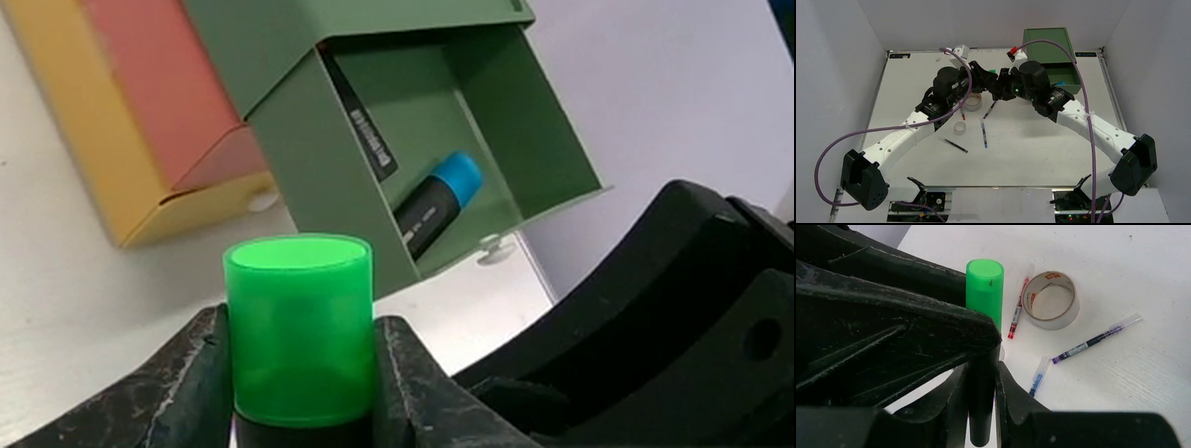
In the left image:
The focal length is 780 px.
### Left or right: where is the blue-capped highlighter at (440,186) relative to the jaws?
For the blue-capped highlighter at (440,186), it's right.

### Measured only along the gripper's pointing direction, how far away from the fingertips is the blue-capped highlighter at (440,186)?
It's 209 mm.

